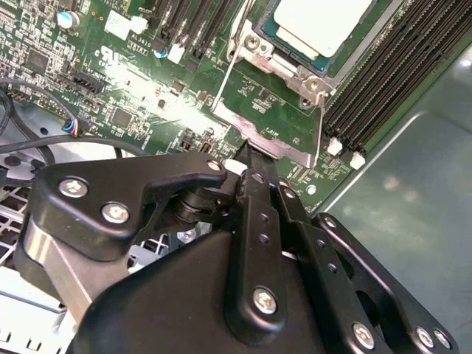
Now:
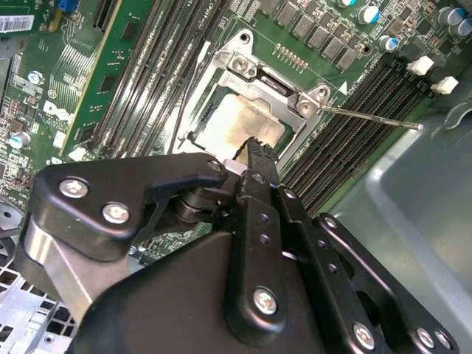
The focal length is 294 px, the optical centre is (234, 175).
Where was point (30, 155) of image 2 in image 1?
[77, 44]
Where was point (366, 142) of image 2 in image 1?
[458, 21]
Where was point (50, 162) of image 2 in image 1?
[99, 53]
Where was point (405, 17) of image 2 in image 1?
out of view
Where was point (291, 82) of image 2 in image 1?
out of view
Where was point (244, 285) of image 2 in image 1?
on the gripper
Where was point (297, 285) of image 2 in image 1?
on the gripper
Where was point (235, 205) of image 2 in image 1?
on the gripper
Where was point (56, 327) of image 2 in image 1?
hidden
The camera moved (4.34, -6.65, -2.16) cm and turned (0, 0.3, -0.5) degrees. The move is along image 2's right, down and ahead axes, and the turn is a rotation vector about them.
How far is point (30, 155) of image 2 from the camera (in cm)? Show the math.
In image 1: (77, 44)
Lens distortion: small
Corrected for the turn = (77, 44) rotated by (0, -0.3, 0.5) degrees = (76, 42)
Disparity in y = 42 - 155 = -113 px
Pixels from centre = 42 - 175 = -133 px
Depth = (focal length * move down - pixels from centre * move ahead) / disparity = (294 * (-6.65) - (-133) * (-2.16)) / (-113) = (-1955.1 - 287.28) / (-113) = -2242.38 / (-113) = 19.8 cm
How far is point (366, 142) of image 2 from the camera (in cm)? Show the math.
In image 1: (458, 21)
Lens distortion: small
Corrected for the turn = (458, 21) rotated by (0, -0.3, 0.5) degrees = (457, 24)
Disparity in y = 24 - 142 = -118 px
Pixels from centre = 24 - 175 = -151 px
Depth = (focal length * move down - pixels from centre * move ahead) / disparity = (294 * (-6.65) - (-151) * (-2.16)) / (-118) = (-1955.1 - 326.16) / (-118) = -2281.26 / (-118) = 19.3 cm
